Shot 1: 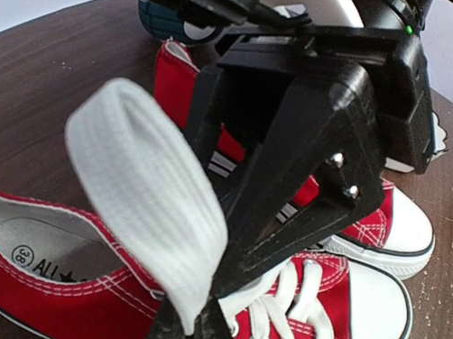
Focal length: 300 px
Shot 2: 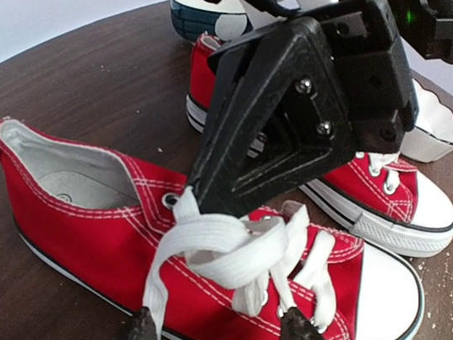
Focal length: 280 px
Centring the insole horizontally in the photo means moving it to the right.
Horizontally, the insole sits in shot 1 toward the left.
